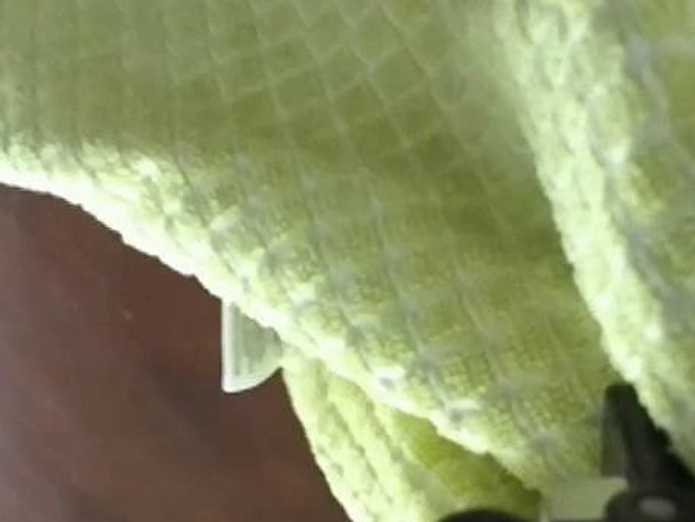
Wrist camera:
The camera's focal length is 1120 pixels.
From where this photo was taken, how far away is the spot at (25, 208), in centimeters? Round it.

43 cm.

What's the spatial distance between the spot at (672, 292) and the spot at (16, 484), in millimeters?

471 mm.

